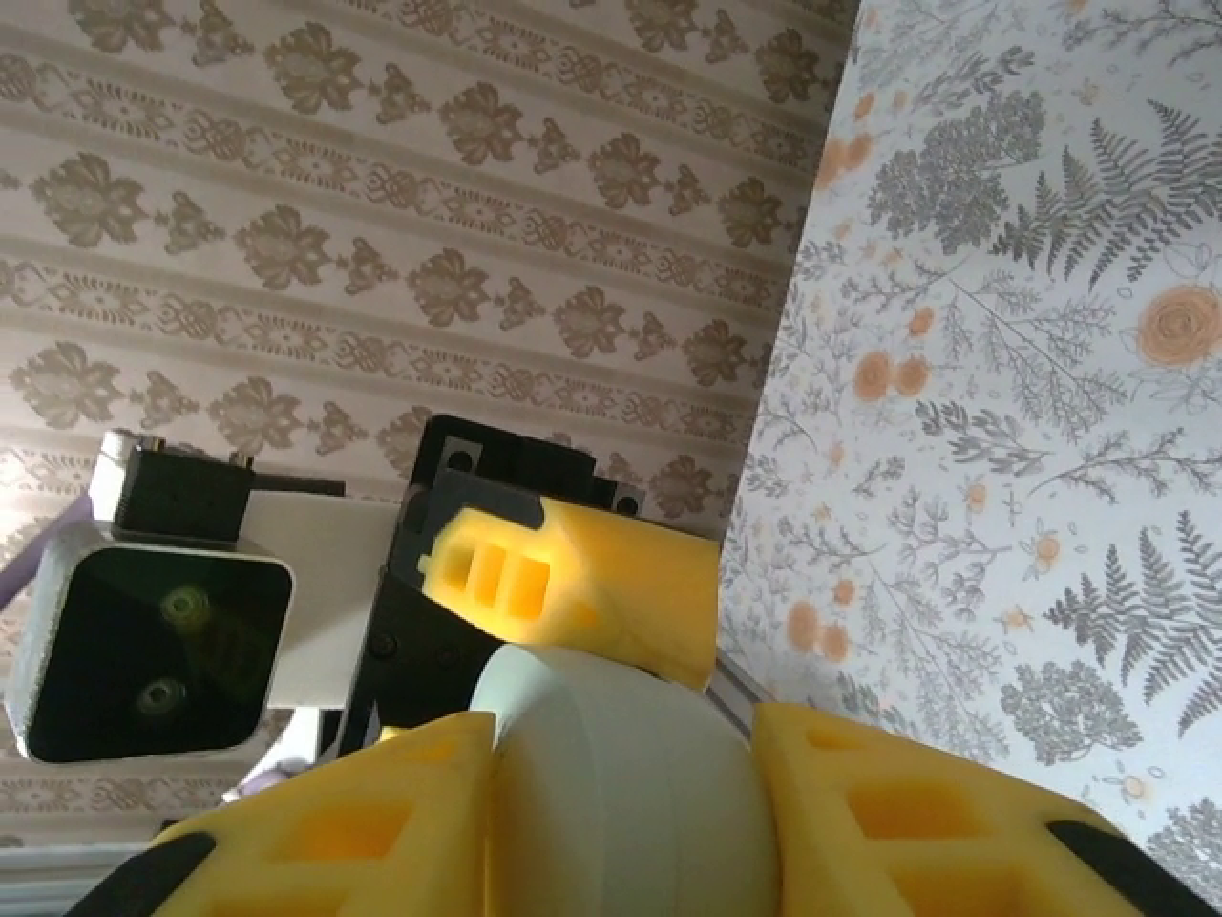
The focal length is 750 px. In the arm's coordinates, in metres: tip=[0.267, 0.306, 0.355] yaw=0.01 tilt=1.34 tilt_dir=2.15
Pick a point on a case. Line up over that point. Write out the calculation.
Case: at (611, 784)
Spot straight below the gripper: (626, 742)
Offset right in the image ≈ 0.019 m, after correcting for the viewing angle (in raw pixels, the point is left of the landing spot)
Offset up in the image ≈ -0.007 m
Image right, in the arm's axes = (cos(yaw), sin(yaw)) = (cos(0.01), sin(0.01)) = (1.000, 0.010)
Image up, in the arm's axes = (-sin(yaw), cos(yaw)) = (-0.010, 1.000)
Move = offset right × image right + offset up × image up = 0.019 × (1.000, 0.010) + (-0.007) × (-0.010, 1.000) = (0.019, -0.007) m
Target = tip + move = (0.267, 0.306) + (0.019, -0.007) = (0.286, 0.299) m
Length of the move = √(0.019² + (-0.007)²) = 0.02025 m
Already lined up (within 0.02 m)? 0.02025 ≥ 0.02, so no
